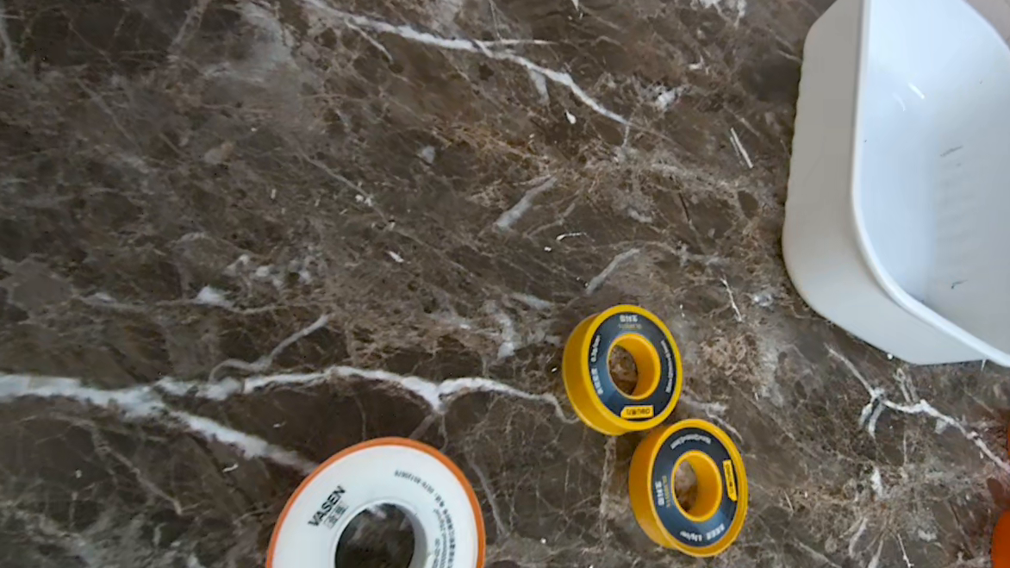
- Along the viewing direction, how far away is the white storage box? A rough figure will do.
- Looks like 17 in.
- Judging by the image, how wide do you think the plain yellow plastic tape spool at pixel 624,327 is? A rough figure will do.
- 2 in
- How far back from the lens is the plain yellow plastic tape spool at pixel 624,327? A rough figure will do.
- It's about 11 in away.
